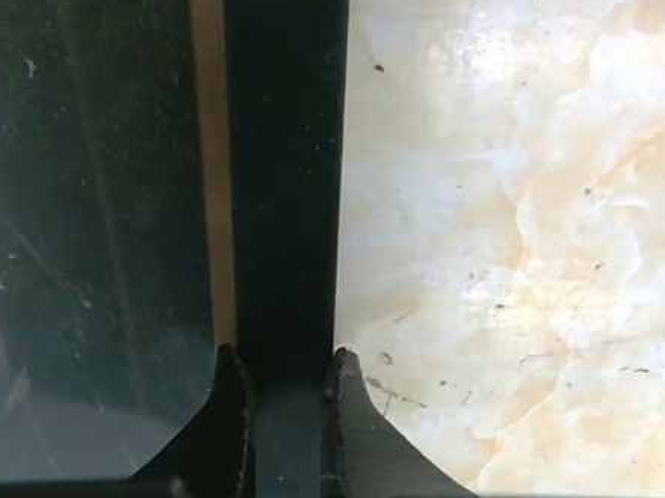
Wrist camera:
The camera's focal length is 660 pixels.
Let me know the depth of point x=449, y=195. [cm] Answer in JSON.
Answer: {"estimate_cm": 14.1}
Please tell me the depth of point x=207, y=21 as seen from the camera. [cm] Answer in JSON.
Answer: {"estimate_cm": 12.0}
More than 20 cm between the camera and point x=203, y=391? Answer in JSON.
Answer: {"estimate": false}
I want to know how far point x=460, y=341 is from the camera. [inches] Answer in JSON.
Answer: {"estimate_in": 6.2}
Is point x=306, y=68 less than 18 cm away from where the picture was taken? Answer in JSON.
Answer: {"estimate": true}
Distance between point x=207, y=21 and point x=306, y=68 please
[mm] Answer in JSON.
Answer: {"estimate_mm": 20}
